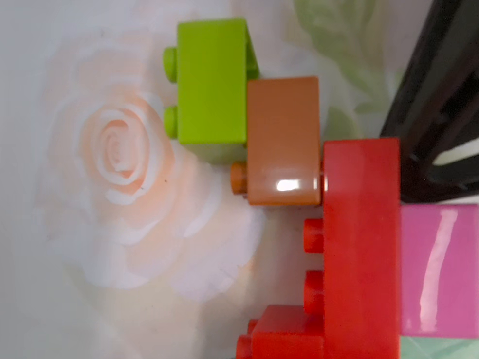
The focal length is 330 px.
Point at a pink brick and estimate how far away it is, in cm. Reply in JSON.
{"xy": [440, 270], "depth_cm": 9.3}
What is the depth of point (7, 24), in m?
0.134
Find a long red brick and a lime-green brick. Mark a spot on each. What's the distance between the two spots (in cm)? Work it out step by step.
Long red brick: pixel (360, 197), depth ≈ 8.9 cm
Lime-green brick: pixel (211, 92), depth ≈ 9.7 cm
Offset across the image ≈ 5.1 cm
Depth offset = 9.7 − 8.9 = 0.8 cm
Total distance = √(offset across the image² + depth offset²) = √(5.1² + 0.8²) = 5.2 cm
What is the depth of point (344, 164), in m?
0.090
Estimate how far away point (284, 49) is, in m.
0.121
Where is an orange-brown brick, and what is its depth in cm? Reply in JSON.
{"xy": [283, 142], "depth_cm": 9.3}
